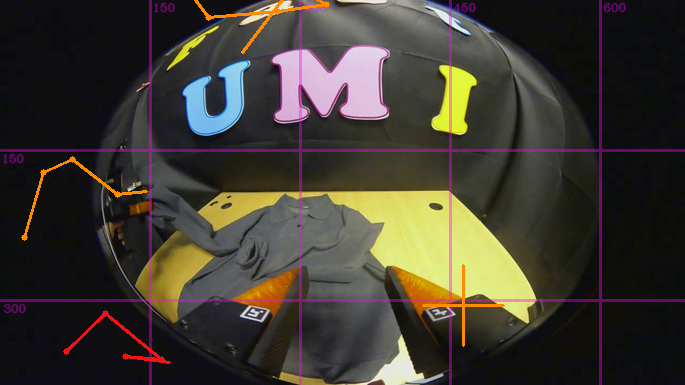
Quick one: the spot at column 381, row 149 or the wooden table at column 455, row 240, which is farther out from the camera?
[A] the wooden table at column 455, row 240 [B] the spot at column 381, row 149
B
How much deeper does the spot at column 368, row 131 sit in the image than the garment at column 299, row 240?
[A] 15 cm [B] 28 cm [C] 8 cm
C
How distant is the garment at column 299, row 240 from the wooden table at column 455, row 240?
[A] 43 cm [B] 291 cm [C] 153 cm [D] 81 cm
A
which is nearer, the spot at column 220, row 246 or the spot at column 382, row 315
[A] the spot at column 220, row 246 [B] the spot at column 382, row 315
B
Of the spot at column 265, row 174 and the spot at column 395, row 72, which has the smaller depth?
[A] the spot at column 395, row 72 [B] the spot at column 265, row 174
A
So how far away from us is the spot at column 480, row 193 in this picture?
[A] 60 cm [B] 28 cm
A
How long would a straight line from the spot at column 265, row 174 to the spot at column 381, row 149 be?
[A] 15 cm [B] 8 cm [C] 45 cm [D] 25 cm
C
